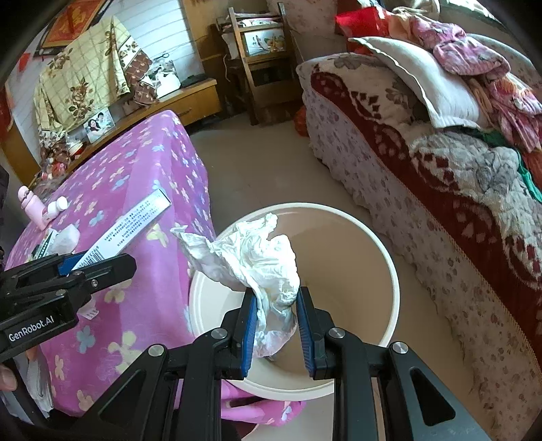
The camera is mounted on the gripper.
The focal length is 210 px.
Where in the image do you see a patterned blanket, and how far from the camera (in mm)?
(x=440, y=163), 290 mm

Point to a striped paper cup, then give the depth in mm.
not visible

